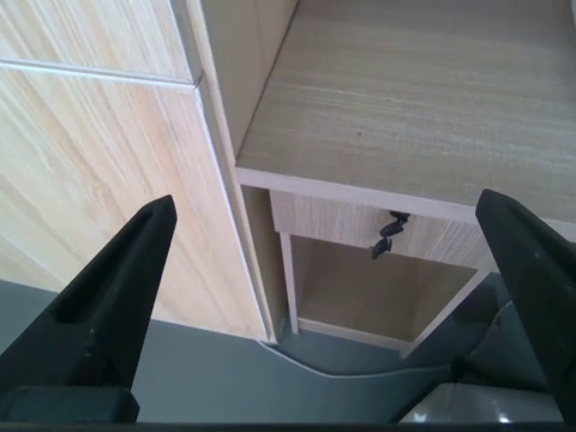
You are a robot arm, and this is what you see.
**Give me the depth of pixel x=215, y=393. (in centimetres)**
I'd say 90.0 centimetres.

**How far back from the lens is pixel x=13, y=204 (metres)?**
Approximately 0.520 metres.

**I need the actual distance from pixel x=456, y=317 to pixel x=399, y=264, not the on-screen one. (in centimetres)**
Just about 21.2 centimetres.

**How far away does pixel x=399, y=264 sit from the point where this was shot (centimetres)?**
Around 94.7 centimetres.

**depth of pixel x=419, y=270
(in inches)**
Maybe 35.2 inches.

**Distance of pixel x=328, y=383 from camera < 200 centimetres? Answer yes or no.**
yes

